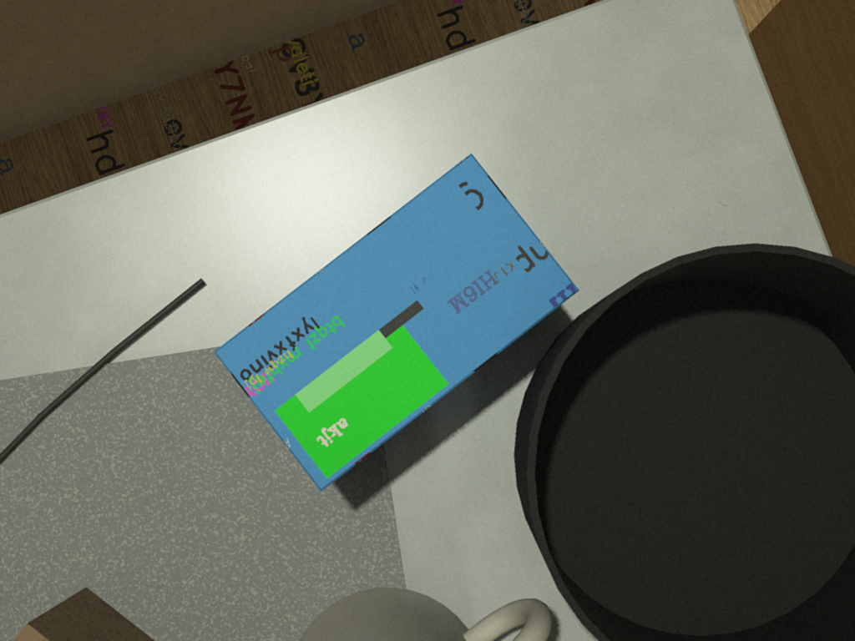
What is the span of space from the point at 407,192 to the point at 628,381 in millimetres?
131

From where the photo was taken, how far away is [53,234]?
1.693ft

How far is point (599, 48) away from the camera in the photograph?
1.707 ft

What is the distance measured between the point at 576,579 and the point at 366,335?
0.156 metres

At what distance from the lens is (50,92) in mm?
1106

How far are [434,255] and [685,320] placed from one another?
0.135 metres

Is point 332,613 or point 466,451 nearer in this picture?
point 332,613

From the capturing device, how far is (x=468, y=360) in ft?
1.439

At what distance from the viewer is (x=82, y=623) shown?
18.42 inches

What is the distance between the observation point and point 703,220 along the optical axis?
1.694 ft

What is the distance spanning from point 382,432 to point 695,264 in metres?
0.140

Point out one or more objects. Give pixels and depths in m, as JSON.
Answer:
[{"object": "box", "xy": [396, 321], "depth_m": 0.439}]

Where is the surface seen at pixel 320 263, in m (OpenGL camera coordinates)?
(-0.049, 0.026, -0.515)

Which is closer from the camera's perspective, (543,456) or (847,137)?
(543,456)

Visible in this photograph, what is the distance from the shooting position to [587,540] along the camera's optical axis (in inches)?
19.89

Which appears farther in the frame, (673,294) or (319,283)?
(673,294)

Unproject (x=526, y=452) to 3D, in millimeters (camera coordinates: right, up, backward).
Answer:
(37, -50, -427)

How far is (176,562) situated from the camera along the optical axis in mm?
507
